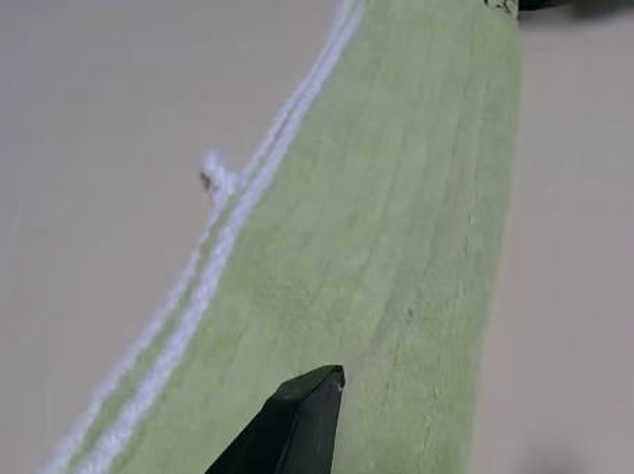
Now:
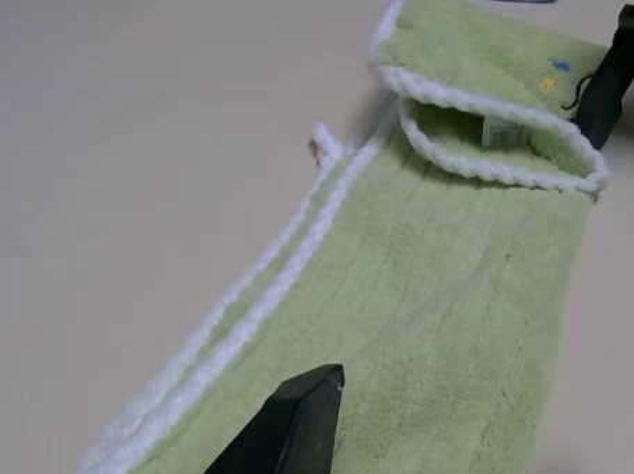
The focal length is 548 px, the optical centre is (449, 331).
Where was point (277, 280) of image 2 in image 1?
[157, 362]
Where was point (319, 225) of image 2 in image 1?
[204, 288]
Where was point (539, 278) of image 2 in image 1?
[447, 336]
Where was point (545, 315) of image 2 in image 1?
[453, 381]
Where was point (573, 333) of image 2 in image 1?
[484, 398]
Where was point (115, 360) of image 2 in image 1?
out of view
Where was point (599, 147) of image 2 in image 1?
moved
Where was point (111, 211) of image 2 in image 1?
out of view
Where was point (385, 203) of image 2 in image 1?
[278, 253]
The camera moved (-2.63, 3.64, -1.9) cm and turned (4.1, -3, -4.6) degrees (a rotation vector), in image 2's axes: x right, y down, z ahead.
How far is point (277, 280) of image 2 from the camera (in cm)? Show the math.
Same point in image 1: (157, 362)
Lens distortion: small
With the camera's turn undone = (157, 362) rotated by (-4.1, 3, 4.6) degrees = (188, 378)
Disparity in y = 378 - 280 = 98 px
Pixels from centre = 378 - 331 = 47 px
Depth = (focal length * move down - pixels from centre * move ahead) / disparity = (548 * 3.64 - 47 * (-1.9)) / 98 = (1994.72 - (-89.3)) / 98 = 2084.02 / 98 = 21.3 cm
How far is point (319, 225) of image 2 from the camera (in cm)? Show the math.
Same point in image 1: (204, 288)
Lens distortion: small
With the camera's turn undone = (204, 288) rotated by (-4.1, 3, 4.6) degrees = (241, 310)
Disparity in y = 310 - 225 = 85 px
Pixels from centre = 310 - 331 = -21 px
Depth = (focal length * move down - pixels from centre * move ahead) / disparity = (548 * 3.64 - (-21) * (-1.9)) / 85 = (1994.72 - 39.9) / 85 = 1954.82 / 85 = 23.0 cm
